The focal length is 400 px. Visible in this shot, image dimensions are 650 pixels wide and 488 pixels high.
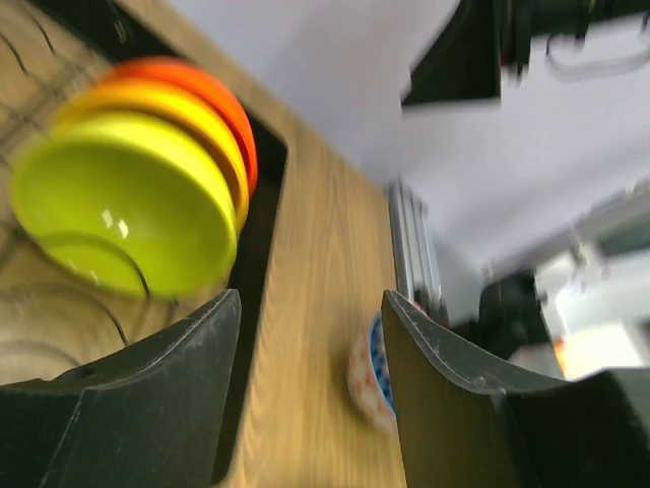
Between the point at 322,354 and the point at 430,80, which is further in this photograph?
the point at 322,354

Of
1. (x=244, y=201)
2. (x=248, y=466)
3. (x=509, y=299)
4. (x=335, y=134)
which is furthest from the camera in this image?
(x=335, y=134)

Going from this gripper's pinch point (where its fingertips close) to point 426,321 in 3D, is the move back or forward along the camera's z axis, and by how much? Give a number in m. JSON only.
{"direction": "back", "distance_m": 0.041}

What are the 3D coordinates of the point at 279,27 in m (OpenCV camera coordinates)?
(-0.065, -0.300, 0.537)

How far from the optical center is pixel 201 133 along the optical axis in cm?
20.2

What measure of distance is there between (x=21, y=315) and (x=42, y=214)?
0.188 ft

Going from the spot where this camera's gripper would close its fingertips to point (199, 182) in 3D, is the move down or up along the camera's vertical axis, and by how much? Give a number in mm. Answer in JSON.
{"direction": "up", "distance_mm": 50}

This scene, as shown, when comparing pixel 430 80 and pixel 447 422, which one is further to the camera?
pixel 430 80

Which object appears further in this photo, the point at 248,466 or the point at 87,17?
the point at 87,17

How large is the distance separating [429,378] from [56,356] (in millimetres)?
214

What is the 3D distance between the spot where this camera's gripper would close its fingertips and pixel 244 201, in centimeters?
10.5

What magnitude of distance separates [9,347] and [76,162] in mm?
102

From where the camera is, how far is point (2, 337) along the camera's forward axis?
199mm

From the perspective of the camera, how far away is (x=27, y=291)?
0.215 meters

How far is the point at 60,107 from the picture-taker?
278 millimetres

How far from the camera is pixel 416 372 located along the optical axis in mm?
92

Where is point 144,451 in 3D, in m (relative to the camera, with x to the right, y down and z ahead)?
(-0.034, 0.037, 0.073)

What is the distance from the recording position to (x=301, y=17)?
0.527 metres

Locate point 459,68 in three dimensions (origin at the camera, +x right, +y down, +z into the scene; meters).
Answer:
(0.102, -0.139, 0.305)

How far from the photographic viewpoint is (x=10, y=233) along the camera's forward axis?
8.72 inches

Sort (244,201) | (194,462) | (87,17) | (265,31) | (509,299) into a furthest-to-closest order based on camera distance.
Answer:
(265,31)
(509,299)
(87,17)
(244,201)
(194,462)

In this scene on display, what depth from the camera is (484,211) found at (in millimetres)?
739

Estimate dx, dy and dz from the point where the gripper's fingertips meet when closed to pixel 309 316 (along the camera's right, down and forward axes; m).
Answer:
(-0.011, 0.045, 0.229)

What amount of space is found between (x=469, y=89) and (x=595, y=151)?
1.486ft

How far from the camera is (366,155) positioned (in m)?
0.678

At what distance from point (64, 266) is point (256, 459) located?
0.572 feet

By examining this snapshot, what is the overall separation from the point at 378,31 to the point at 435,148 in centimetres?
21.0
